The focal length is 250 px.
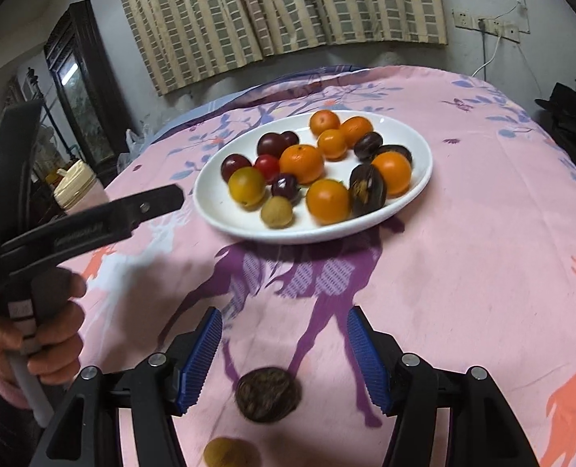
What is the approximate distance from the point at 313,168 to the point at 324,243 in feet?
0.267

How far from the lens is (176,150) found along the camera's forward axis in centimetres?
48.8

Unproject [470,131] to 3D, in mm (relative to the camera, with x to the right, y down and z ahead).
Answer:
(266, -154, 270)

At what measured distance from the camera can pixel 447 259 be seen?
0.159 m

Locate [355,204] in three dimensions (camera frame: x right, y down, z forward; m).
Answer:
(0.048, -0.021, 0.174)

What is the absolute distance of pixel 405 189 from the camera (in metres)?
0.206

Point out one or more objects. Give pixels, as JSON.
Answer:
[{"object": "dark wooden cabinet", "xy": [76, 81]}]

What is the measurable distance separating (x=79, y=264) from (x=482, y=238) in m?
0.521

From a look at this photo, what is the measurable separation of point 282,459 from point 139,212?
163 mm

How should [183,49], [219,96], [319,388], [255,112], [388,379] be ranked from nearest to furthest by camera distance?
1. [388,379]
2. [319,388]
3. [255,112]
4. [183,49]
5. [219,96]

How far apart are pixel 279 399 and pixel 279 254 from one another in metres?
0.118

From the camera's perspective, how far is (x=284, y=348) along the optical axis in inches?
5.89

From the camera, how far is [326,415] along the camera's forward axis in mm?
111

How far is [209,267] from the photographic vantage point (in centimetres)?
21.5

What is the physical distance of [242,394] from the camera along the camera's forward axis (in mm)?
114

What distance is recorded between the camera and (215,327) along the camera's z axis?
103 mm

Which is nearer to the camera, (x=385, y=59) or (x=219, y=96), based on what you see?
(x=385, y=59)

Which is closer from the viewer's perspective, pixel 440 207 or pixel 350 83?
pixel 440 207
